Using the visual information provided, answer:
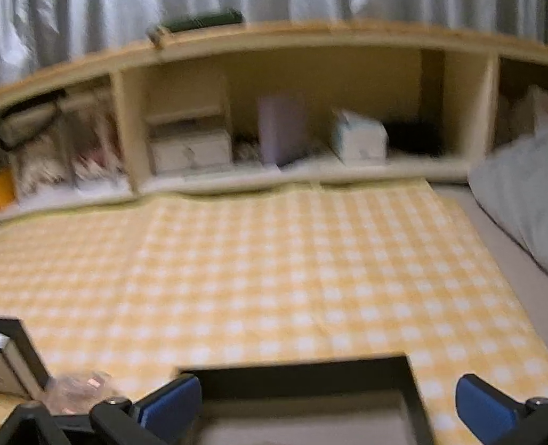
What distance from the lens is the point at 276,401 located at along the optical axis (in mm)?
329

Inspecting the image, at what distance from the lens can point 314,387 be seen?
0.321 metres

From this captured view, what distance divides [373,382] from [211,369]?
14.1 cm

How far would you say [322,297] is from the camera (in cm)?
48.0

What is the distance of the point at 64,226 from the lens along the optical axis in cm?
71.7

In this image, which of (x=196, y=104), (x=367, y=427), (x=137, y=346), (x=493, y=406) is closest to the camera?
(x=493, y=406)

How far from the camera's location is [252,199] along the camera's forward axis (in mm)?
728

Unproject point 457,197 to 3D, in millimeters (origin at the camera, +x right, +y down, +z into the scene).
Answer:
(339, -53, 683)

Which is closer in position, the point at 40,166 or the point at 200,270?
the point at 200,270

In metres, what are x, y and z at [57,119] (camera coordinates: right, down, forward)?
(-0.512, -0.255, 0.812)

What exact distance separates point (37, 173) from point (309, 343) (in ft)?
2.583

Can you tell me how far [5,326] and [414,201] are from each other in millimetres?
644

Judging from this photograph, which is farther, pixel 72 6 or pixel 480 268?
pixel 72 6

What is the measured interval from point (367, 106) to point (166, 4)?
23.17 inches

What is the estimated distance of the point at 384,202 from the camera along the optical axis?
67.6cm

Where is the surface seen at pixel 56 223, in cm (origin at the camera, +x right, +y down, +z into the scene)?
(-45.4, -1.2, 73.5)

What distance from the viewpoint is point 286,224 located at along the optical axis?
2.085 feet

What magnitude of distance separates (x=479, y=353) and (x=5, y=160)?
1.110 meters

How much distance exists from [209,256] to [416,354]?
0.333 meters

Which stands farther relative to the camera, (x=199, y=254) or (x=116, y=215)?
(x=116, y=215)

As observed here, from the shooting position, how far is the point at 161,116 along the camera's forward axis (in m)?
0.794

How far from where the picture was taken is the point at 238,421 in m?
0.334

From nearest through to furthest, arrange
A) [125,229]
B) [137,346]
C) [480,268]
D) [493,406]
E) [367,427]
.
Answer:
[493,406] < [367,427] < [137,346] < [480,268] < [125,229]
